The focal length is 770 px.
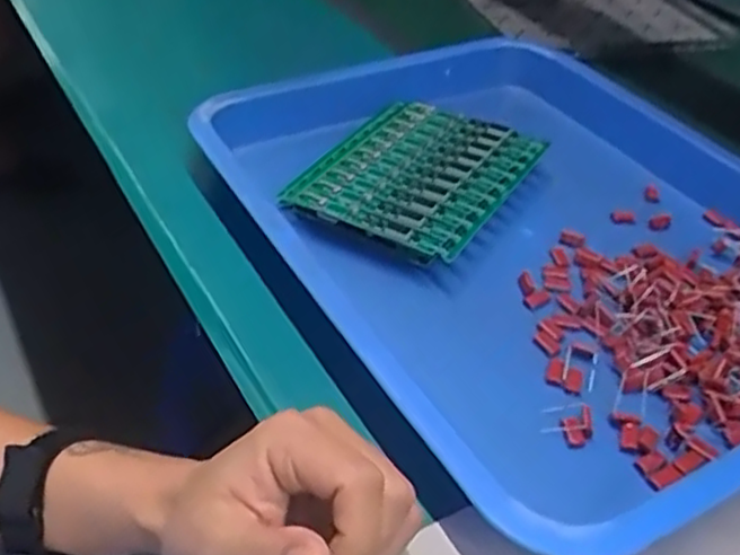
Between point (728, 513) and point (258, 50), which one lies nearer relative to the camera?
point (728, 513)

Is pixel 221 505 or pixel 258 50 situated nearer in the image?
pixel 221 505

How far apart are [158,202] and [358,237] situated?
14.9cm

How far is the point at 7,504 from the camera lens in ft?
1.19

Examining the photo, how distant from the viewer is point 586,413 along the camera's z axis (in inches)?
15.66

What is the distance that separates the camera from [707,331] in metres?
0.45

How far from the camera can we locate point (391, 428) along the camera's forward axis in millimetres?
373

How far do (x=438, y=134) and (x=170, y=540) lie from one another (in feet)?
1.13

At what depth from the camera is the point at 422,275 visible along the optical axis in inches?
18.82

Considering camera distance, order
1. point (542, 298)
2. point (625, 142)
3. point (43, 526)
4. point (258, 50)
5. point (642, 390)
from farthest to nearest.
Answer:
point (258, 50) > point (625, 142) > point (542, 298) > point (642, 390) > point (43, 526)

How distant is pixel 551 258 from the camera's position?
49.0 cm

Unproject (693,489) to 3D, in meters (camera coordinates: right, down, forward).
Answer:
(0.151, 0.099, 0.361)

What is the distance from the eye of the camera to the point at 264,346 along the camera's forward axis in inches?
17.54

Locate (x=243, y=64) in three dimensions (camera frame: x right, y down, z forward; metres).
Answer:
(-0.124, -0.207, 0.754)

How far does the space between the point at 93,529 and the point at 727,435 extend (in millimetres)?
313

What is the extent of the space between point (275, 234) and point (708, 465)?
10.30 inches

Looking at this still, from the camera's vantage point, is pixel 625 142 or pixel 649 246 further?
pixel 625 142

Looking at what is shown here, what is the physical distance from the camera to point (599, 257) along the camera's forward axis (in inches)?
18.85

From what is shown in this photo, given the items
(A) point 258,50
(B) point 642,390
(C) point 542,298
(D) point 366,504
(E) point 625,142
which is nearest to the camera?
(D) point 366,504

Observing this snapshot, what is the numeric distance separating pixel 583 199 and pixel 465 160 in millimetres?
93

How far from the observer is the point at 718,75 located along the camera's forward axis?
0.70m

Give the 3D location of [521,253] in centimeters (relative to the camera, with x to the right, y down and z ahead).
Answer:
(9.8, -1.6, 49.8)

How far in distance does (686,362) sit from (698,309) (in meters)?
0.04
